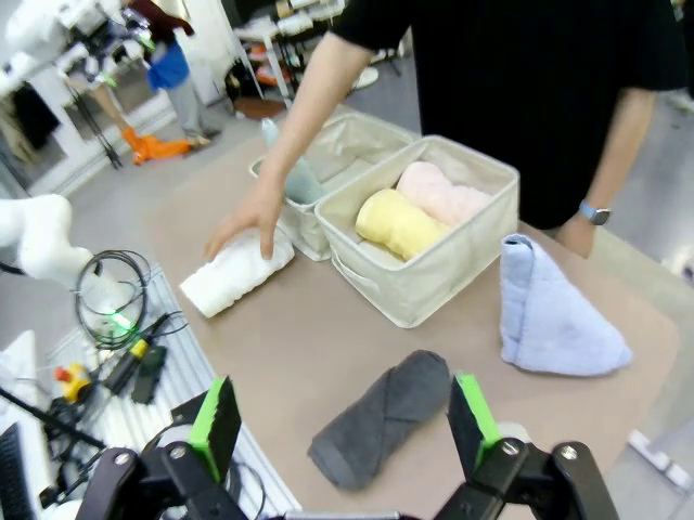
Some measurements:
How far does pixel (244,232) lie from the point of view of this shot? The depth is 75.4 cm.
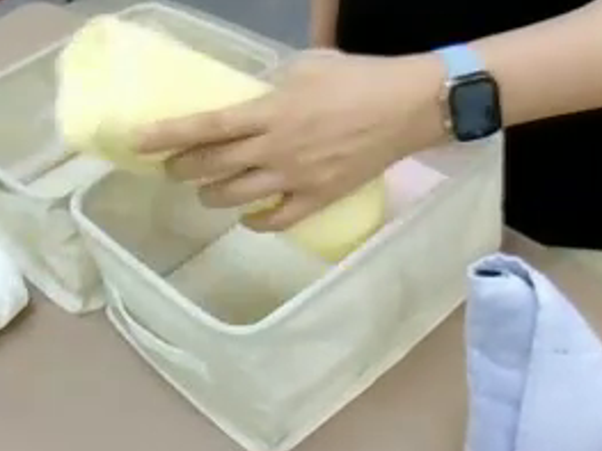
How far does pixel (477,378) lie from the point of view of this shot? The depth is 49.3 cm.
